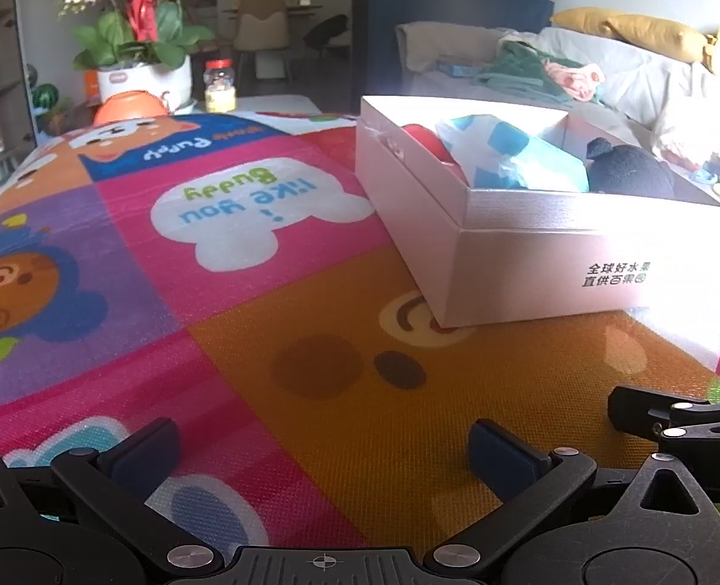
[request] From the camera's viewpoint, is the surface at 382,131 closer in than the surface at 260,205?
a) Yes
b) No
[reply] a)
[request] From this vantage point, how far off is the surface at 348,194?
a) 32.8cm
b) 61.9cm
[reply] a)
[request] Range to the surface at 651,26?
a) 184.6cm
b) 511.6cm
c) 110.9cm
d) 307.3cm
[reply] c)
